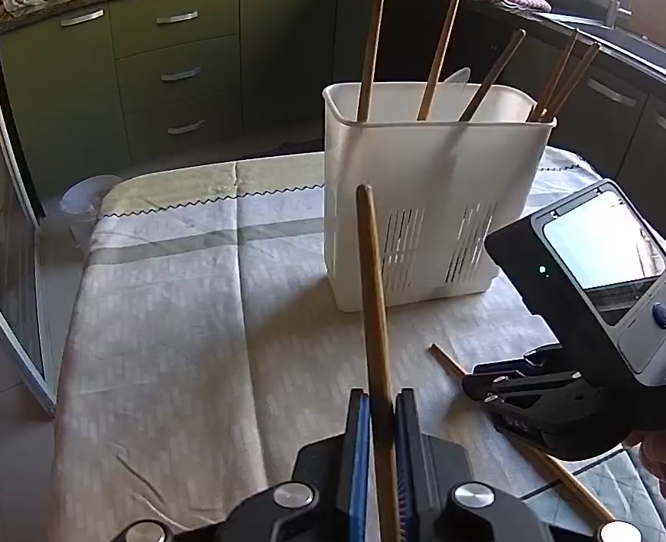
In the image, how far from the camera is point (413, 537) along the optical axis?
0.234 feet

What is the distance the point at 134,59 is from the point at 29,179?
0.58 meters

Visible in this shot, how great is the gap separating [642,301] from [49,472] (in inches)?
46.79

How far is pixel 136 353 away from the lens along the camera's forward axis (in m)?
0.32

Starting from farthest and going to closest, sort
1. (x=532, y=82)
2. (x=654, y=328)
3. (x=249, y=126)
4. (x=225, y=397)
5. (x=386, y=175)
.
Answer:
(x=249, y=126) > (x=532, y=82) > (x=225, y=397) > (x=386, y=175) > (x=654, y=328)

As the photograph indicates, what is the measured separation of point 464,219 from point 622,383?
0.587 ft

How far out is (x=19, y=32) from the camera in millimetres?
1121

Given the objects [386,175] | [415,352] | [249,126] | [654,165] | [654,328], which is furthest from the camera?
[249,126]

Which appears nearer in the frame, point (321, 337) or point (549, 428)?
point (549, 428)

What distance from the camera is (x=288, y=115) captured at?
6.314ft

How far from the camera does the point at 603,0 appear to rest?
3.897 ft

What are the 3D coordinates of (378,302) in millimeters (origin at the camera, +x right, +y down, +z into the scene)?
(13, 9, 133)

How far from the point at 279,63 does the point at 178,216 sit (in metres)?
1.49

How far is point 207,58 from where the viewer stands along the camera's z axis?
156.6 centimetres

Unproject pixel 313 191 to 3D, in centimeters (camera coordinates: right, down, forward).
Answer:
(-2.1, -8.0, 47.2)

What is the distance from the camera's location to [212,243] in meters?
0.41

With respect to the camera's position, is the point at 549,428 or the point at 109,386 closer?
the point at 549,428

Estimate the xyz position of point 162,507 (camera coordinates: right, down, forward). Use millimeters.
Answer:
(-103, 137, 239)

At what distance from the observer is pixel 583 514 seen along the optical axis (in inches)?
9.18

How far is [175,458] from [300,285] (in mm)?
169

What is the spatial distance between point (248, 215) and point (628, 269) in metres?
0.34

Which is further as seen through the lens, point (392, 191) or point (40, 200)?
point (40, 200)

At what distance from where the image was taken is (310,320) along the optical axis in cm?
34.9
